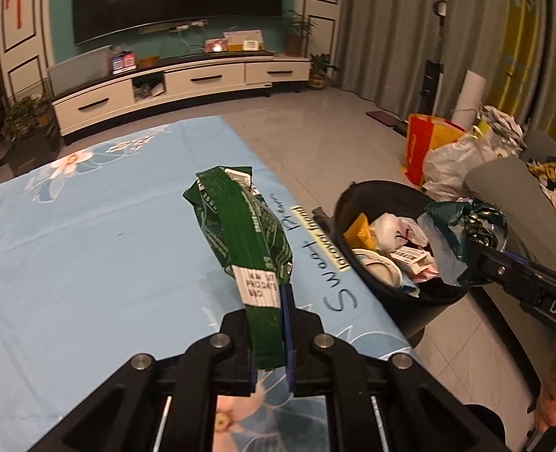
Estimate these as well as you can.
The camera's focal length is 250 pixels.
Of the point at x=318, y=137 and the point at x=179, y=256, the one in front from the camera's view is the point at x=179, y=256.
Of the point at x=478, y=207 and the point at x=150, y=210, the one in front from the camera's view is the point at x=478, y=207.
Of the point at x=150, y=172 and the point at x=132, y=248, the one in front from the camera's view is the point at x=132, y=248.
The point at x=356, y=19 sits one thousand seven hundred eighty-seven millimetres from the camera.
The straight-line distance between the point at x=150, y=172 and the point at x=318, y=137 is one thousand two hundred forty millimetres.
